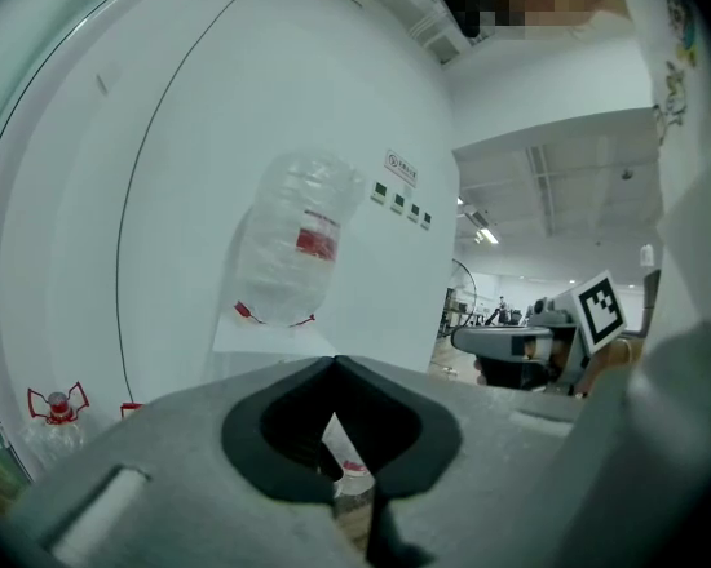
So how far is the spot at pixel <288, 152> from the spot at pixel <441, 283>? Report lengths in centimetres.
120.1 cm
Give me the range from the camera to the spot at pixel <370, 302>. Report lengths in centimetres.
91.0 cm
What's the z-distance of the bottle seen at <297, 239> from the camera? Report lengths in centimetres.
40.6 cm
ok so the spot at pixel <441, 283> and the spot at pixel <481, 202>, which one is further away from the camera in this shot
the spot at pixel <481, 202>
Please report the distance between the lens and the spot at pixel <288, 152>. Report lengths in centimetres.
39.4 cm
